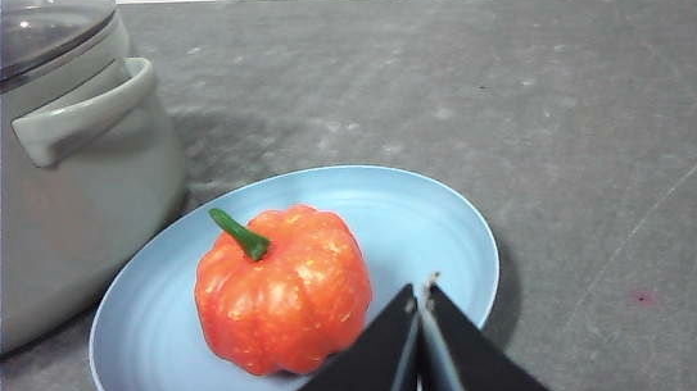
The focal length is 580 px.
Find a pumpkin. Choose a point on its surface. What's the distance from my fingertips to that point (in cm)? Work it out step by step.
Where the fingertips would meet: at (420, 298), depth ≈ 13.4 cm
Pumpkin: at (284, 289), depth ≈ 24.3 cm
Ahead = object depth - fingertip depth = 24.3 - 13.4 = 10.9 cm
Right of the fingertips ≈ -5.7 cm
Down from the fingertips ≈ 1.7 cm
Total distance = √(ahead² + right² + down²) = √(10.9² + (-5.7)² + 1.7²) = 12.4 cm
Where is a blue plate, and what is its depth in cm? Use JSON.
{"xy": [424, 214], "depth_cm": 34.8}
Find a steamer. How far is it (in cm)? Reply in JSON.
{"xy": [71, 164], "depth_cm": 27.7}
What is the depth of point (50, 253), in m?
0.278
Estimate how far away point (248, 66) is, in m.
0.627
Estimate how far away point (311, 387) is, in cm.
8.4
